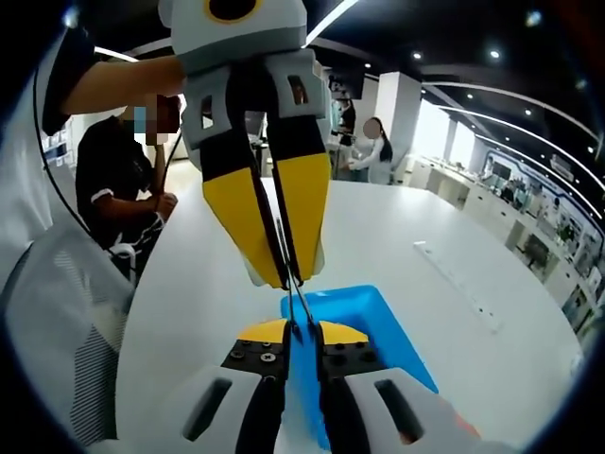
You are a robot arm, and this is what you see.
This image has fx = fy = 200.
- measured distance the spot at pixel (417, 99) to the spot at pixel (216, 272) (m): 4.8
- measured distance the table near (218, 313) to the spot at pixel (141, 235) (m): 0.7
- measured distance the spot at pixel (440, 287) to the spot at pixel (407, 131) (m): 4.4
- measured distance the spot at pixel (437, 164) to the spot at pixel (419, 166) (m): 0.4
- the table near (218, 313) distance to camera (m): 0.2
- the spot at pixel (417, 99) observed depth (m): 3.1
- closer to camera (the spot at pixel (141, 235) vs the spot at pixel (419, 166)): spot at pixel (141, 235)
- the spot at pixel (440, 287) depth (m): 0.3
